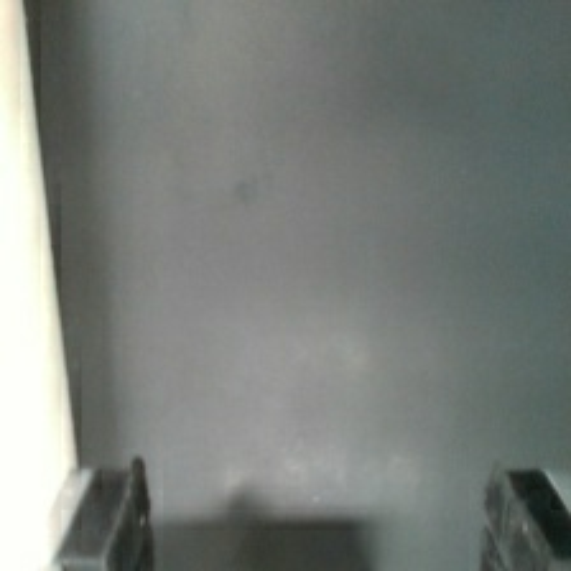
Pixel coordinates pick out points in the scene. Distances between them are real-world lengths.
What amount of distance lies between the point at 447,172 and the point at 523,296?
0.039 m

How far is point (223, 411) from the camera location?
0.136 meters

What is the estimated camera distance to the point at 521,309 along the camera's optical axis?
0.136 m

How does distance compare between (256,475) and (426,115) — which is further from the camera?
(256,475)

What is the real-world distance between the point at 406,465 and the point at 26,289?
0.420 feet

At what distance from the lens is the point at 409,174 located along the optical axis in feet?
0.401

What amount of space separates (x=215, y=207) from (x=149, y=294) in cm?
2.6

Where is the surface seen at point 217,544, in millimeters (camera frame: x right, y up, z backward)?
(-26, -54, -148)

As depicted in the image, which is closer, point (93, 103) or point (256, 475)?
point (93, 103)

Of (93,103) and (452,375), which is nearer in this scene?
(93,103)

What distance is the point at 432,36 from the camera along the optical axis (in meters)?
0.114

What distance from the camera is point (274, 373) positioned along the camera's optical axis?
13.4 centimetres

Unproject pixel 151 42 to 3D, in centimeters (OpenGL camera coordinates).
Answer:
(-3.7, 3.6, -10.9)

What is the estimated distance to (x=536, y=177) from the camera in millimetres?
126

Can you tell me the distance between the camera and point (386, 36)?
4.46 inches

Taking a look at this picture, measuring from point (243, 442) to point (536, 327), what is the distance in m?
0.103

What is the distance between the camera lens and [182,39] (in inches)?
4.32

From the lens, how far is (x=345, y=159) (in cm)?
12.0

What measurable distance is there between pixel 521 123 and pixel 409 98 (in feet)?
0.116

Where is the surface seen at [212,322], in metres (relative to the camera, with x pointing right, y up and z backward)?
(-0.025, -0.007, -0.129)

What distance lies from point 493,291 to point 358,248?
1.84 inches
